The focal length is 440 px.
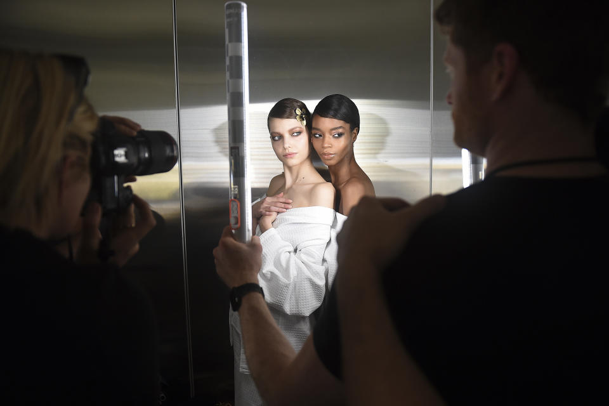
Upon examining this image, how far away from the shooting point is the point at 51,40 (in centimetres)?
65

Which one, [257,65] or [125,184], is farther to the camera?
[257,65]

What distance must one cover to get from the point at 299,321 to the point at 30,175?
56.7 inches

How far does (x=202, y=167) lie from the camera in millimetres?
2025

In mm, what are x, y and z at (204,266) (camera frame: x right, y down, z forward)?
(-464, 296, 2031)

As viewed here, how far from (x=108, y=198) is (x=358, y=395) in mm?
463

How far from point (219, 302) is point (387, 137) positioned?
1.10 m

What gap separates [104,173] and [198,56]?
1.44 meters

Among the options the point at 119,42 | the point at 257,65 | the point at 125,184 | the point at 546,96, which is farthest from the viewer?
the point at 257,65

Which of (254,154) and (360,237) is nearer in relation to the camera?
(360,237)

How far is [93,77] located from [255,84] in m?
1.34

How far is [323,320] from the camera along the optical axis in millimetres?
599

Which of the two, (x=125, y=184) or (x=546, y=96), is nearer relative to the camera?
(x=546, y=96)

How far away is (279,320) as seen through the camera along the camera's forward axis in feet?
6.07

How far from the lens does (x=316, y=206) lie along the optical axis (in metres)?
1.91

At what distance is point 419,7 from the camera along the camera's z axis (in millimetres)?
2090

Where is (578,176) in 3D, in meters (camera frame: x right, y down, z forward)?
(0.33, -0.03, 0.52)

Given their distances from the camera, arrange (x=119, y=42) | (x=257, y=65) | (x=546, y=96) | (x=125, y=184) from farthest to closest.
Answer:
1. (x=257, y=65)
2. (x=119, y=42)
3. (x=125, y=184)
4. (x=546, y=96)

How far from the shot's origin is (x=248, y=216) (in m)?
1.24

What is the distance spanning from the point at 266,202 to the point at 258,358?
1241mm

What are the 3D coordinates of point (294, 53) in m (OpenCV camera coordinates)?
(-0.04, -0.68, 1.98)

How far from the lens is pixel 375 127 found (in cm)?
204

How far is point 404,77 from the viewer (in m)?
2.06
